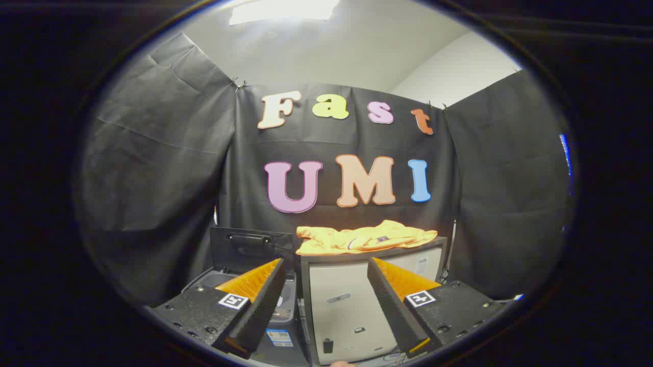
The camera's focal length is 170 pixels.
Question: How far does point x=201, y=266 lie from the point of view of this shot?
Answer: 52.5 cm.

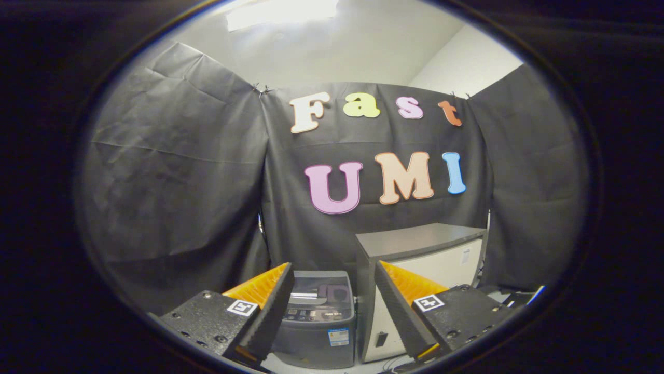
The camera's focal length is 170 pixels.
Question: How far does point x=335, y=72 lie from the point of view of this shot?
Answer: 174.9 cm.

